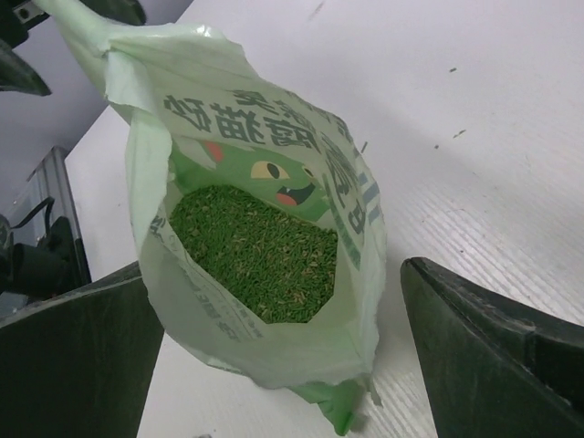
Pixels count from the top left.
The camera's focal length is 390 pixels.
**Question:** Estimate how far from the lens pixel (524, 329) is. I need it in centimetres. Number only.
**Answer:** 8.0

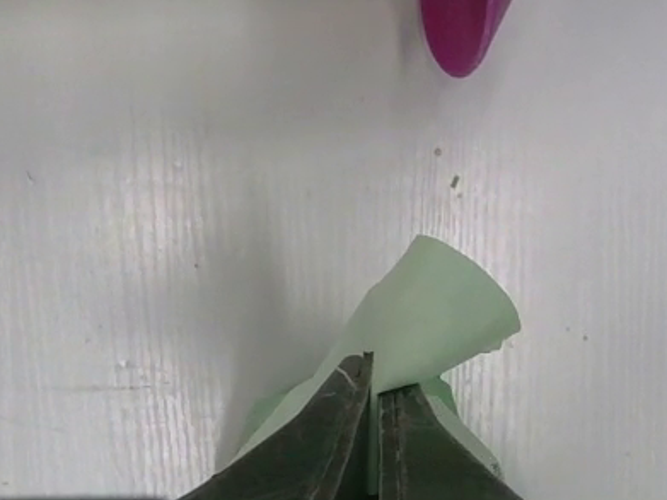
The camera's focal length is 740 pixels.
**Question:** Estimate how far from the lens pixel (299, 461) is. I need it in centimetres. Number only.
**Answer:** 9.0

